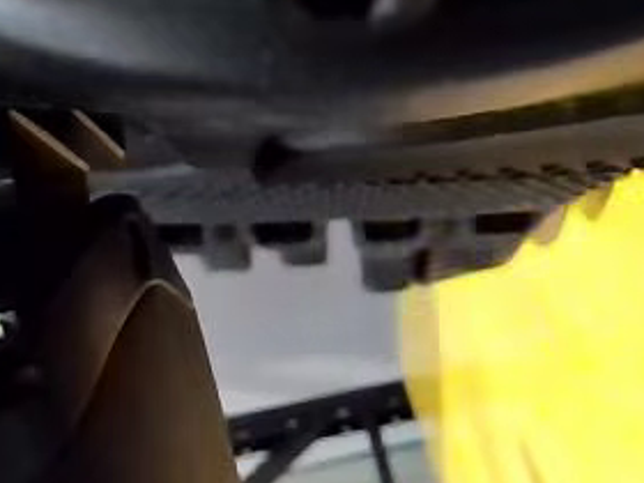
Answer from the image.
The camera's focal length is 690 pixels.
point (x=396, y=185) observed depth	8.4 cm
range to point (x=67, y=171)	7.2 cm
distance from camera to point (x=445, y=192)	8.5 cm
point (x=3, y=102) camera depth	6.5 cm
